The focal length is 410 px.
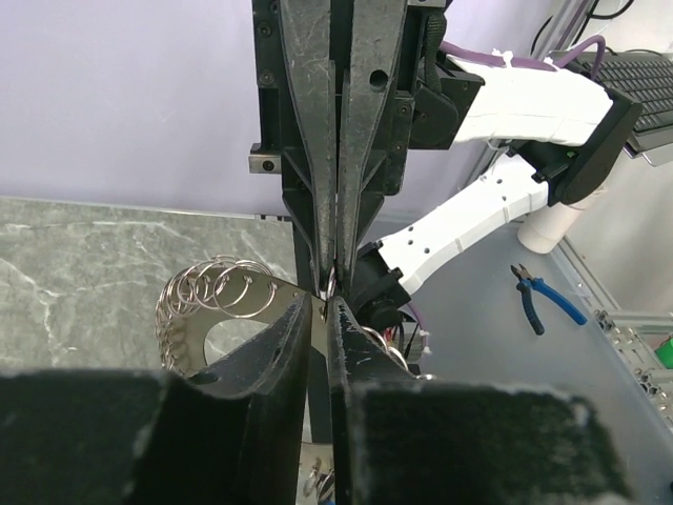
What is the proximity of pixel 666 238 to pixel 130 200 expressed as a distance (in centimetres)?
128.9

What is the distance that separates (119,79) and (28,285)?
0.303 meters

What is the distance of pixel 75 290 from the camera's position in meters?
0.537

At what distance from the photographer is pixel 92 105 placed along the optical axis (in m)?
0.589

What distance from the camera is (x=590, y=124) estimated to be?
390 millimetres

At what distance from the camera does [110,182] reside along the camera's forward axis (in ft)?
2.235

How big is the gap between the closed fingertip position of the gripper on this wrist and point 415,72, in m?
0.118

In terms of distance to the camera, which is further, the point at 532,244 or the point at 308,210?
the point at 532,244

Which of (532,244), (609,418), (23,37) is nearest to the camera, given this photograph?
(23,37)

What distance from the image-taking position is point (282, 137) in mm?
188

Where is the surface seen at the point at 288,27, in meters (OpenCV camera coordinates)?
(-0.017, -0.084, 0.151)

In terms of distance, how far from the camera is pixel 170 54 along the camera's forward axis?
0.557 m

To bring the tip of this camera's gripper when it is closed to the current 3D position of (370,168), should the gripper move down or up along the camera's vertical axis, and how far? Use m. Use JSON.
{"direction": "up", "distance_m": 0.055}

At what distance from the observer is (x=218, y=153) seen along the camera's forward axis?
0.674 meters

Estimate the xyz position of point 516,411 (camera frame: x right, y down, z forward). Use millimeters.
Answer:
(14, 12, 32)

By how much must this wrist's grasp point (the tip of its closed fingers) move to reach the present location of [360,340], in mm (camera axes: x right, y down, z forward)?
(12, 3, -49)

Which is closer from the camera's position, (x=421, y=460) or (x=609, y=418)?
(x=421, y=460)

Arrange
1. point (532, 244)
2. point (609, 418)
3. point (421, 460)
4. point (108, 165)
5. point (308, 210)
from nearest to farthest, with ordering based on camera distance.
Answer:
point (421, 460), point (308, 210), point (609, 418), point (108, 165), point (532, 244)

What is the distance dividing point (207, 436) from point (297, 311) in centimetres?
7.7

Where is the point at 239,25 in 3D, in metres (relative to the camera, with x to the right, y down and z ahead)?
(-0.128, -0.306, 0.545)

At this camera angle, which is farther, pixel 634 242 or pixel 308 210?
pixel 634 242

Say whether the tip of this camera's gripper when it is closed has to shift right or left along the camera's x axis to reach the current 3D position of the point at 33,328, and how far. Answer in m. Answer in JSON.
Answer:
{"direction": "left", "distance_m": 0.356}

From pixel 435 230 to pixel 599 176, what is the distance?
0.602ft

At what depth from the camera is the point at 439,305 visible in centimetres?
66.6

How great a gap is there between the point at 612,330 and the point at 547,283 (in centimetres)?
13.0

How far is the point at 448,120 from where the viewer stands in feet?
0.948

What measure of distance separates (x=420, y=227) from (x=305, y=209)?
313 mm
